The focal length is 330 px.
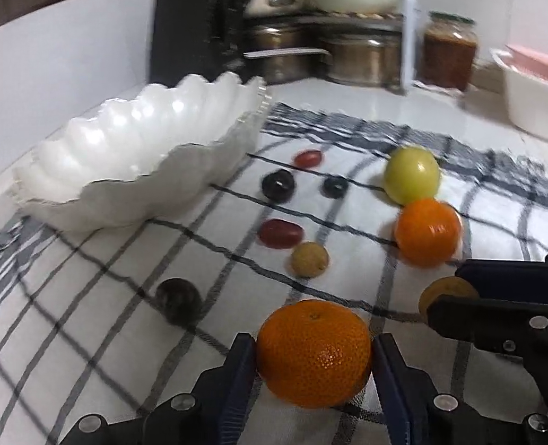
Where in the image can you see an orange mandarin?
[313,352]

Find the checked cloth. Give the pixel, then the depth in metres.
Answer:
(52, 349), 0.179 metres

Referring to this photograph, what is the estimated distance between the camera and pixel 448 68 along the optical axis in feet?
1.509

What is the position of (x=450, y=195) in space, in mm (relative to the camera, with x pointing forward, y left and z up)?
(252, -150, 26)

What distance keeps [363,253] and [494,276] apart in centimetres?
10.3

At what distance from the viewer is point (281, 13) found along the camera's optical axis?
479 millimetres

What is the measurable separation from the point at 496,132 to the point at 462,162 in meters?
0.140

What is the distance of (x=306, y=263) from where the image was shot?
0.195 meters

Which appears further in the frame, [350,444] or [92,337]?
[92,337]

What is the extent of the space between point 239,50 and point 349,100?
0.183m

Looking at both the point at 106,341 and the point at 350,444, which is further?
the point at 106,341

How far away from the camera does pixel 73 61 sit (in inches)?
14.58

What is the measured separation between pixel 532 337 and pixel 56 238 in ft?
1.199

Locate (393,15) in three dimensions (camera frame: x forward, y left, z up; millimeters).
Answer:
(428, -179, 345)

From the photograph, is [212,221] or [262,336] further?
[212,221]

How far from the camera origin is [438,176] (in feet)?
0.764

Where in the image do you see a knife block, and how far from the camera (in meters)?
(190, 31), 0.374 meters

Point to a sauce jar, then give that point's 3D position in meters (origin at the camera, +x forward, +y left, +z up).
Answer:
(450, 52), at (0.438, -0.283, 0.298)

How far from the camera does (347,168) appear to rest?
300mm

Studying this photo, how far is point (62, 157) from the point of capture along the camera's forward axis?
336mm

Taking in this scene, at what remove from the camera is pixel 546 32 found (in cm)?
38.8
